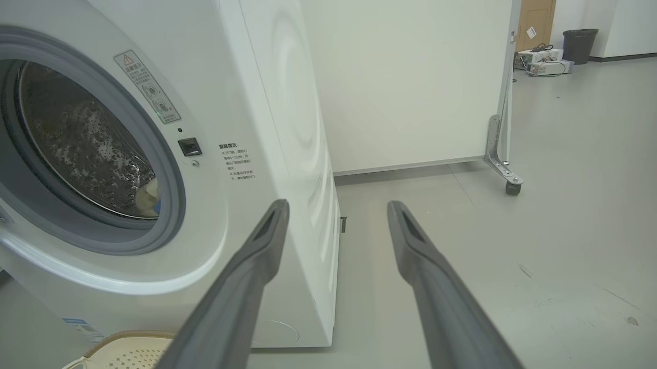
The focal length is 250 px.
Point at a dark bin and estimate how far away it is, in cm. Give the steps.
Location: (579, 45)
Edges: (580, 29), (580, 64)
Size in the image = 64 − 29 = 35 px
True size ≈ 31.1 cm
Distance from the camera = focal length × true size / size in the image = 250 × 31.1 / 35 = 222.1 cm
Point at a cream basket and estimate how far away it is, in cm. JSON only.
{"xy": [123, 350], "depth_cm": 47.2}
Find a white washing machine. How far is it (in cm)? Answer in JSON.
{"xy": [288, 102], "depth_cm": 38.4}
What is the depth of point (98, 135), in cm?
60.7
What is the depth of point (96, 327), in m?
0.519
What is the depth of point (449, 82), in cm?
78.9
